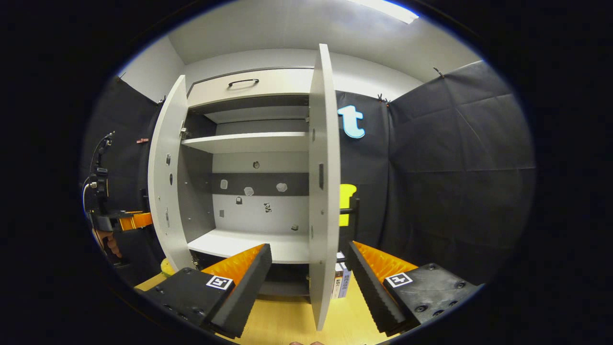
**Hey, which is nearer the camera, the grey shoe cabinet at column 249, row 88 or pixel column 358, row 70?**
grey shoe cabinet at column 249, row 88

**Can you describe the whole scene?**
A light-coloured cabinet stands with both doors open, showing shelves with almost nothing on them. Dark fabric hangs on either side, with a blue letter-shaped decoration to the right of the cabinet. Two black and orange gripper jaws with square printed markers reach in from below, over a yellowish wooden-looking surface.

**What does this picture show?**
A fisheye view of an open, mostly empty cabinet with a gripper's two jaws reaching in from the bottom of the frame.

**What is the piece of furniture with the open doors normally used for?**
It is normally used for storing things on shelves behind closed doors.

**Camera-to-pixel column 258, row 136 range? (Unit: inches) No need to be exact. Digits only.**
17

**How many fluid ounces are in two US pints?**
32 fluid ounces

